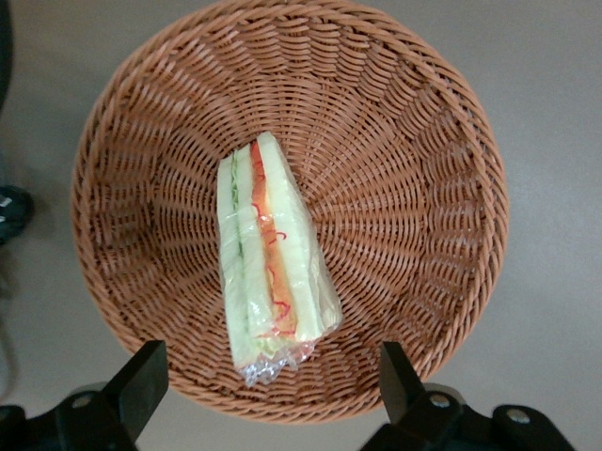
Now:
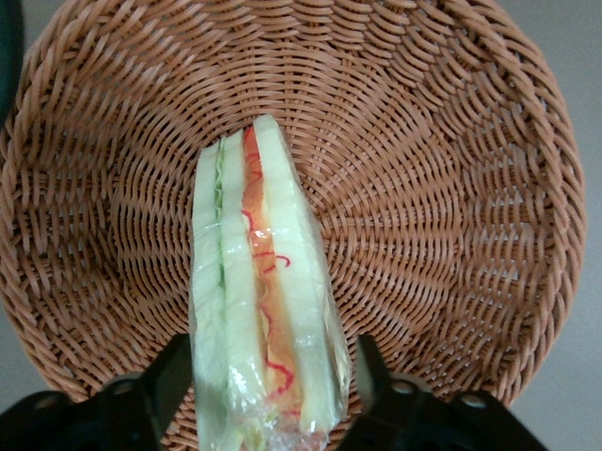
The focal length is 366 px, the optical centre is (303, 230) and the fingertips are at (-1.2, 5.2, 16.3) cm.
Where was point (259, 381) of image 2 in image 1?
[268, 309]
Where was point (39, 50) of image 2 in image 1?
[104, 99]
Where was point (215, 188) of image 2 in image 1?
[232, 189]
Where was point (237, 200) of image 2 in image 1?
[248, 196]
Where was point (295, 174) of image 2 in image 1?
[290, 174]
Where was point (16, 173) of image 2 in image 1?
[90, 187]
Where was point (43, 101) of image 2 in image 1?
[107, 134]
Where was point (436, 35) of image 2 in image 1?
[387, 65]
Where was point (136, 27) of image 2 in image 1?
[169, 76]
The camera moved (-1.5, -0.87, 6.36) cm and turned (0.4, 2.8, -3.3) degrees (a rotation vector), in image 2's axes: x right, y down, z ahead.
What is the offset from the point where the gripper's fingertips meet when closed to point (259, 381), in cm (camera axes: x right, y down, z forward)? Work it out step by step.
Match in image 1: (268, 309)
Lens distortion: small
Without the rotation = (268, 309) rotated by (-0.4, -2.8, 3.3) degrees = (245, 309)
Disparity in y = 309 - 381 = -72 px
Pixels from centre = 309 - 230 = 79 px
Depth = (focal length * move down - pixels from centre * move ahead) / disparity = (366 * (-0.87) - 79 * 6.36) / (-72) = (-318.42 - 502.44) / (-72) = -820.86 / (-72) = 11.4 cm
Right of the camera = (x - centre x) * depth / focal length = (259 - 303) * 11.4 / 366 = -1.4 cm
Down from the camera = (y - centre y) * depth / focal length = (381 - 230) * 11.4 / 366 = 4.7 cm
Offset = (right, down, depth) - fingertips = (-1.4, 4.7, 11.4) - (-1.2, 5.2, 16.3) = (-0.2, -0.5, -4.9) cm
Between the fingers? maybe
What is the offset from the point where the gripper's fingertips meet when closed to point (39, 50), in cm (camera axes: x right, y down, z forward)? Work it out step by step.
Match in image 1: (104, 99)
Lens distortion: small
Without the rotation = (104, 99) rotated by (-0.4, -2.8, 3.3) degrees = (89, 86)
Disparity in x = 89 - 39 = 50 px
Pixels from centre = 89 - 303 = -214 px
Depth = (focal length * move right - pixels from centre * move ahead) / disparity = (366 * (-1.5) - (-214) * 6.36) / 50 = (-549 - (-1361.04)) / 50 = 812.04 / 50 = 16.2 cm
Right of the camera = (x - centre x) * depth / focal length = (39 - 303) * 16.2 / 366 = -11.7 cm
Down from the camera = (y - centre y) * depth / focal length = (50 - 230) * 16.2 / 366 = -8.0 cm
Offset = (right, down, depth) - fingertips = (-11.7, -8.0, 16.2) - (-1.2, 5.2, 16.3) = (-10.5, -13.2, -0.1) cm
Between the fingers? no
